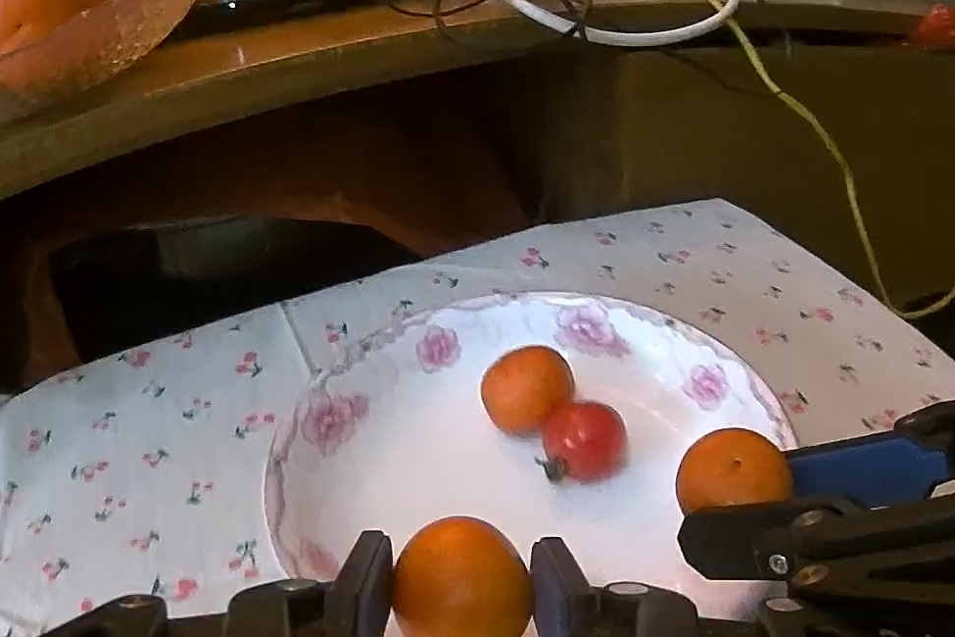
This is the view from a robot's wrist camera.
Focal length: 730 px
If the image is read out row by row starting from the top, is the small orange at (458, 593) reached before the red tomato at (586, 441)?
no

If depth is the z coordinate along the optical axis, pointing away from the lens, is the depth of the small orange at (458, 593) lower than that of the red tomato at (586, 441)?
yes

Suppose the image is mirrored top-to-bottom; is the red tomato at (586, 441) then positioned lower in it than the small orange at (458, 593)?
yes

If a robot cleared objects in order of distance from the camera, farthest first, would the small orange at (458, 593) be cleared before the red tomato at (586, 441)?
no

